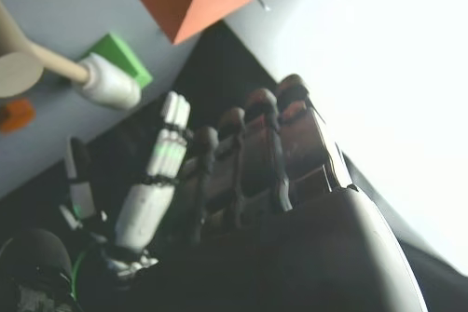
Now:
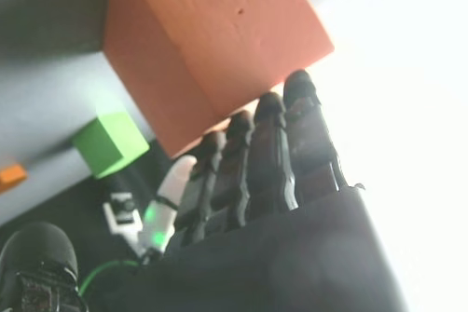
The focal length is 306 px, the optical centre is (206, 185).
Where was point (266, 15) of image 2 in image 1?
out of view
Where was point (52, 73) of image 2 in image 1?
out of view
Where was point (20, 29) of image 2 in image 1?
out of view
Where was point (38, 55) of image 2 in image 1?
out of view
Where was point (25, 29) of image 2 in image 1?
out of view
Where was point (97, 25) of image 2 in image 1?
out of view
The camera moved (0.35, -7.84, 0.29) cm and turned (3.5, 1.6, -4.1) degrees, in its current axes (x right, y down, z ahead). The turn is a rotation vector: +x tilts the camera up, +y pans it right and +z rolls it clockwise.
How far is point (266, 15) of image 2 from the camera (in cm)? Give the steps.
In image 1: out of view, so can't triangulate
Depth by eye ≈ 18.0 cm
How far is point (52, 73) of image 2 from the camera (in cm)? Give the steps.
In image 1: out of view, so can't triangulate
Depth by eye ≈ 22.7 cm
